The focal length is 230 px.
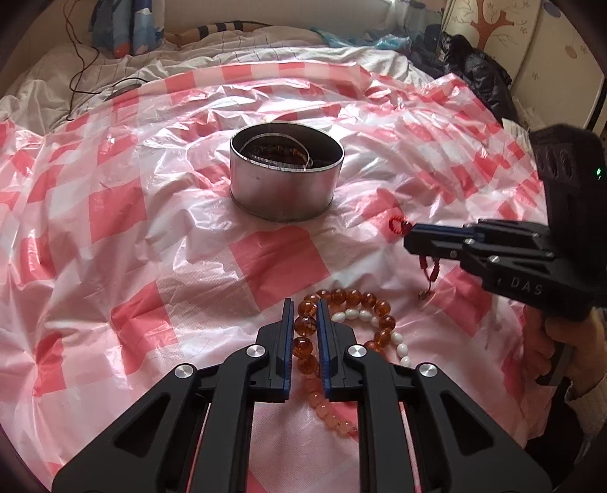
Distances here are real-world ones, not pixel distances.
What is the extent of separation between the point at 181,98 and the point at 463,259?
1.332ft

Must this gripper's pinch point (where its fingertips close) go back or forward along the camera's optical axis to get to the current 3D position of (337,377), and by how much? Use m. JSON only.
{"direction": "back", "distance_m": 0.062}

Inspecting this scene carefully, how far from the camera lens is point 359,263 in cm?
17.3

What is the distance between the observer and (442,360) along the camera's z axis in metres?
0.132

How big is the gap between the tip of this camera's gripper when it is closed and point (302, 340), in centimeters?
1.9

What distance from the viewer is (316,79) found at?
1.329ft

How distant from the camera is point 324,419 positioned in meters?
0.106

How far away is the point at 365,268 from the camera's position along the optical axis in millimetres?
172

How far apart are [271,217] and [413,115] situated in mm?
412

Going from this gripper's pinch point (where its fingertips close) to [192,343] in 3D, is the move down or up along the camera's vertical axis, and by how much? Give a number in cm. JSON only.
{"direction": "down", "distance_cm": 2.2}

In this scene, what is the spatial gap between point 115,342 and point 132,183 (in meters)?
0.134

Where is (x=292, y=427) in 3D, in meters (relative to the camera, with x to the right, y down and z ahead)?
(-0.005, 0.101, 0.102)

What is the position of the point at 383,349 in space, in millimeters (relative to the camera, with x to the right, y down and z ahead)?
(57, 70, 144)

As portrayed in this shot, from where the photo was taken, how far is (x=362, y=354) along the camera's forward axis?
75 millimetres

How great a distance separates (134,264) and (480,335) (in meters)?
0.272

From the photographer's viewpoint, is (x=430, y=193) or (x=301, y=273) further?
(x=430, y=193)

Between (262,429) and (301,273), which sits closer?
(262,429)

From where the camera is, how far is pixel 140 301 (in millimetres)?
127

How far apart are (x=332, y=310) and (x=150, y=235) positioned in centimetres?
14.7

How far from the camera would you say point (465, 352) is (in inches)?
5.04

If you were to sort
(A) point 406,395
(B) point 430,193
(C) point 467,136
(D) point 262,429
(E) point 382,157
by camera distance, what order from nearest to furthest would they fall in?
(A) point 406,395
(D) point 262,429
(B) point 430,193
(E) point 382,157
(C) point 467,136

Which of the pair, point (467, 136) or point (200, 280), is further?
point (467, 136)

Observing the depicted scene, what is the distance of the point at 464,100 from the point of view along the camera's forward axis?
0.522 meters

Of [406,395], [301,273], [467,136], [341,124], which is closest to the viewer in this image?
[406,395]

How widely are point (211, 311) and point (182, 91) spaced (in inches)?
15.23

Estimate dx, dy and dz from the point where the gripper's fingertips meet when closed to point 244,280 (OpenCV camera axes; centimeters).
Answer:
(-3.7, -1.3, 1.7)

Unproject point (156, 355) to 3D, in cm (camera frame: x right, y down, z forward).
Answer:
(-8.3, 6.2, 10.5)
